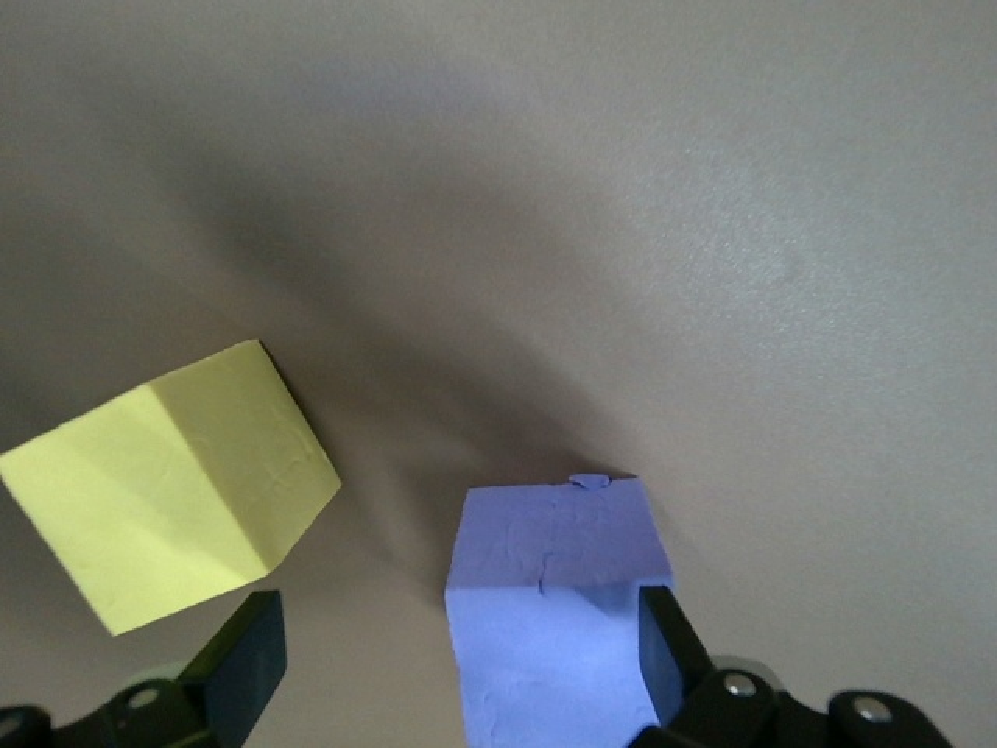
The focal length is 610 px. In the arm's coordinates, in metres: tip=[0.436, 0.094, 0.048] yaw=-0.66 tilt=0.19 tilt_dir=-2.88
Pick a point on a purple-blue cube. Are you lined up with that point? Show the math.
Purple-blue cube: at (555, 600)
Spot straight below the gripper: (462, 595)
Offset right in the picture ≈ 0.026 m
Offset up in the picture ≈ 0.006 m
Picture right, in the arm's axes = (cos(yaw), sin(yaw)) = (cos(-0.66), sin(-0.66)) = (0.790, -0.613)
Picture up, in the arm's axes = (-sin(yaw), cos(yaw)) = (0.613, 0.790)
Move = offset right * picture right + offset up * picture up = 0.026 * (0.790, -0.613) + 0.006 * (0.613, 0.790) = (0.024, -0.011) m
Goal = tip + move = (0.436, 0.094) + (0.024, -0.011) = (0.460, 0.083) m
Length of the move = sqrt(0.024^2 + (-0.011)^2) = 0.026 m
Lined up (within 0.02 m)? 0.026 >= 0.02, so no
